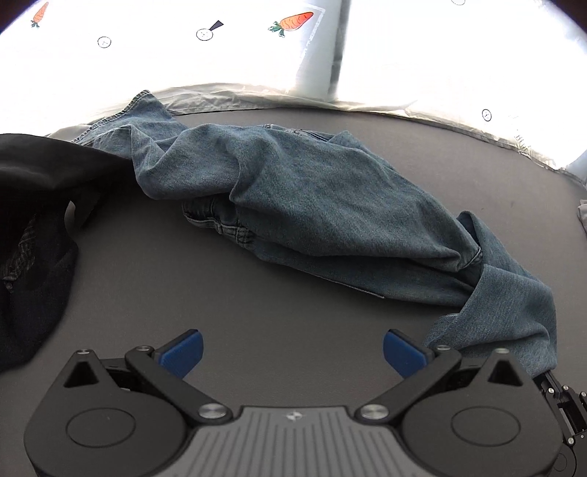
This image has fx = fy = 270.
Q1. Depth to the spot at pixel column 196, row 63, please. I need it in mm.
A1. It's about 369 mm away.

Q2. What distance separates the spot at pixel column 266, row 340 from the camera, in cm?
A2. Around 25.5 cm.

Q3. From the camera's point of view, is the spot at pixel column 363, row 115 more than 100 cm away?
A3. Nope

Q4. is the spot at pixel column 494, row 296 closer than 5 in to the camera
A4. Nope

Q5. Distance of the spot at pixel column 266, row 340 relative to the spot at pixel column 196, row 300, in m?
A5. ~0.084 m

